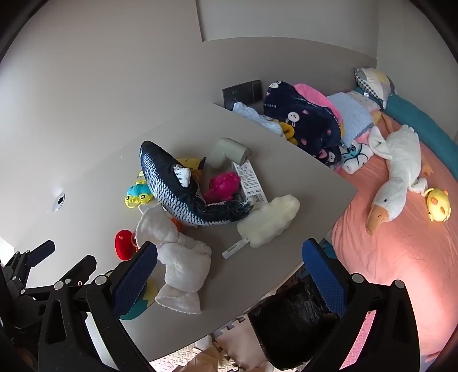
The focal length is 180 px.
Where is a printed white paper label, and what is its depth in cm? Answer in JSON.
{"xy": [250, 180], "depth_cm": 26.8}
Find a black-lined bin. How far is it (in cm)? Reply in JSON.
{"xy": [289, 323], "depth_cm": 63.4}
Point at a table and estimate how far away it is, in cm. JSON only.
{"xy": [229, 272], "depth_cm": 21.2}
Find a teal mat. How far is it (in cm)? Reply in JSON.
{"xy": [137, 308], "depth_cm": 18.0}
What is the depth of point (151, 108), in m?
0.418
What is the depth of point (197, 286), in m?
0.172
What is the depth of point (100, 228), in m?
0.269
